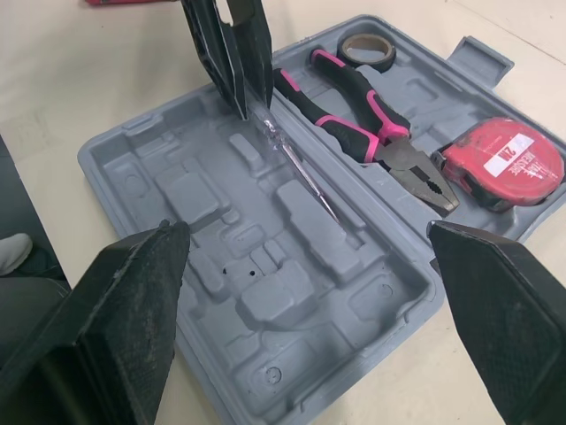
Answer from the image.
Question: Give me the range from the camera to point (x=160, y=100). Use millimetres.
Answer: 242 mm.

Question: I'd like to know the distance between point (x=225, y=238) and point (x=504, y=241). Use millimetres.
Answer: About 133 mm.

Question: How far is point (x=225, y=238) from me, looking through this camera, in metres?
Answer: About 0.182 m.

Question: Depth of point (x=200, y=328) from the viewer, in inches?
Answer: About 6.3 in.

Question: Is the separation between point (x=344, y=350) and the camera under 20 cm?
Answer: yep

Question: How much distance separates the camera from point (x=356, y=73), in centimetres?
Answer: The camera is 24.0 cm from point (x=356, y=73).

